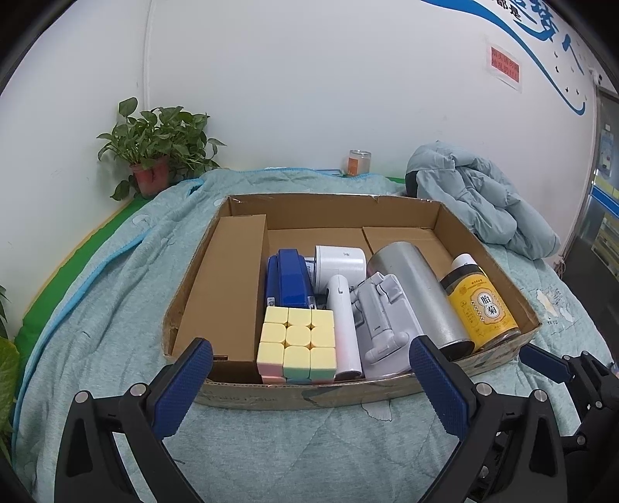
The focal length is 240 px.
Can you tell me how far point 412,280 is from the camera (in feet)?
0.806

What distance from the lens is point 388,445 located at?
17.4 cm

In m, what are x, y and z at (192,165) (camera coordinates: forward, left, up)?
(0.721, 0.413, 0.361)

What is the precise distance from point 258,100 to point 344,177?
43.9 cm

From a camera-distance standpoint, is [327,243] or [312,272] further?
[327,243]

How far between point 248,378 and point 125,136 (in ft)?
2.629

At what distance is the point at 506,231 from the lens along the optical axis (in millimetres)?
440

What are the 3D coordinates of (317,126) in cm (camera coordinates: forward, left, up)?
(79.0, -3.2, 52.8)

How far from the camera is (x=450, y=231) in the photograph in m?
0.418

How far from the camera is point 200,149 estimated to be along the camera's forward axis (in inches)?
29.25

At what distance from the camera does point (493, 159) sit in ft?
2.833

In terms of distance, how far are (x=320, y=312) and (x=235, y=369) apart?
0.091 meters

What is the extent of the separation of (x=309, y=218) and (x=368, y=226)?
0.125 meters

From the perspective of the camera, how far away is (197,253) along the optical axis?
0.291 metres

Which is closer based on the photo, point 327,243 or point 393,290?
point 393,290

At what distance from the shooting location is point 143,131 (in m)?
0.523

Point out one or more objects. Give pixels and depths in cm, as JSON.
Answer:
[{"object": "potted plant", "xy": [154, 147], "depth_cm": 53.5}, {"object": "yellow-labelled jar", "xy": [481, 305], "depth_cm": 21.1}, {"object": "shallow cardboard box", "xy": [309, 396], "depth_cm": 18.7}, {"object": "light blue puffer jacket", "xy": [479, 197], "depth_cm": 46.2}, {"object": "long brown carton", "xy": [222, 286], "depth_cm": 25.7}, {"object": "grey folded stand", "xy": [381, 317], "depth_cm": 22.0}]

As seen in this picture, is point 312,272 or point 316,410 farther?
point 312,272
